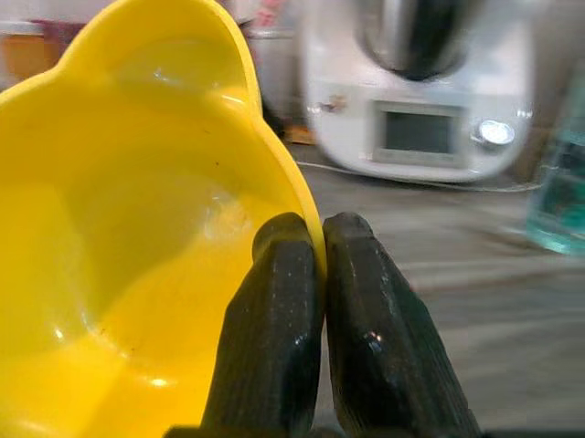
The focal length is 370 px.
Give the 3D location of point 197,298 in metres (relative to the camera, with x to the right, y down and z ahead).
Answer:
(-0.035, 0.031, 0.134)

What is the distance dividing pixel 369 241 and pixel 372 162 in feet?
1.32

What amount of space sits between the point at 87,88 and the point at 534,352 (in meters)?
0.29

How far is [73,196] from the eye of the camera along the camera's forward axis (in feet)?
0.45

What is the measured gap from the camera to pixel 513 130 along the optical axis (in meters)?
0.47

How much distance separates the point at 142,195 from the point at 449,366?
118mm

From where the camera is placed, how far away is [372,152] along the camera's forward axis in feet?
1.52

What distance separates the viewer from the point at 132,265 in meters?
0.14

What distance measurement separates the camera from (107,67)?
11.3 centimetres

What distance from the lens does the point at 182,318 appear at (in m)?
0.14

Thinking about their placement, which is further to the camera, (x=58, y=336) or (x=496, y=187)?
(x=496, y=187)

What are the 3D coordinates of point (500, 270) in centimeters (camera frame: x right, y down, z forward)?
(18.7, 5.1, 33.0)

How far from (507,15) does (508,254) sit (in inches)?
14.31

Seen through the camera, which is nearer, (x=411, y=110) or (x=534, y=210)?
(x=534, y=210)

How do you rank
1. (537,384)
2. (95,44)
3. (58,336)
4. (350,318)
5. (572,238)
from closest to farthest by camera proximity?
(350,318) → (95,44) → (58,336) → (537,384) → (572,238)

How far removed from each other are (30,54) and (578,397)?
0.57 metres

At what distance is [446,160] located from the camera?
1.518ft

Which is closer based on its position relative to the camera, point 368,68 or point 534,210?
point 534,210

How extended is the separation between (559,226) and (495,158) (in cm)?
13.7

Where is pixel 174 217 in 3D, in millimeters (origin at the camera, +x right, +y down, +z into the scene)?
(-45, 1, 138)

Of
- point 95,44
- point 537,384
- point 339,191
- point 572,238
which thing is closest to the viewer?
point 95,44

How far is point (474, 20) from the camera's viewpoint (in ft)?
1.57

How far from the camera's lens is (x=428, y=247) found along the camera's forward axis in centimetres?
35.6
